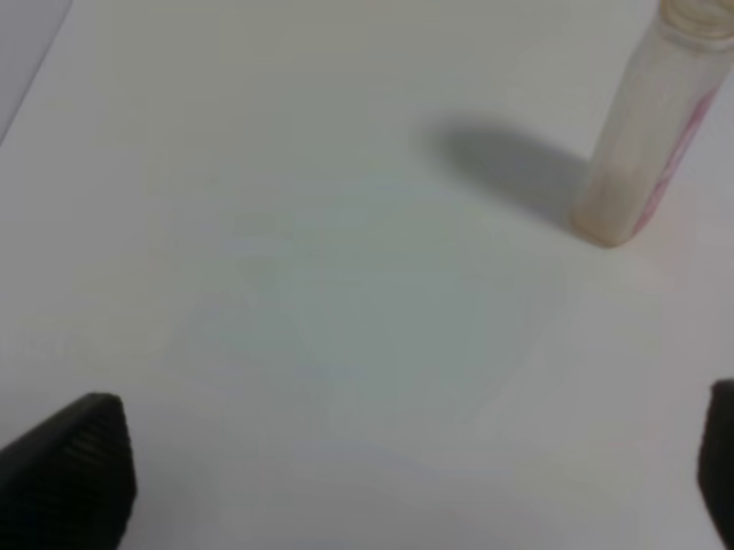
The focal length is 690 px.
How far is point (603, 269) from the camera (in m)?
0.39
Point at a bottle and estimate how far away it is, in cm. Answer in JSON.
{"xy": [681, 62], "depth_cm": 29.4}
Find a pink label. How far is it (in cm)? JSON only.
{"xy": [707, 100], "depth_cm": 31.3}
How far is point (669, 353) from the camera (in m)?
0.35
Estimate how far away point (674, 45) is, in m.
0.29
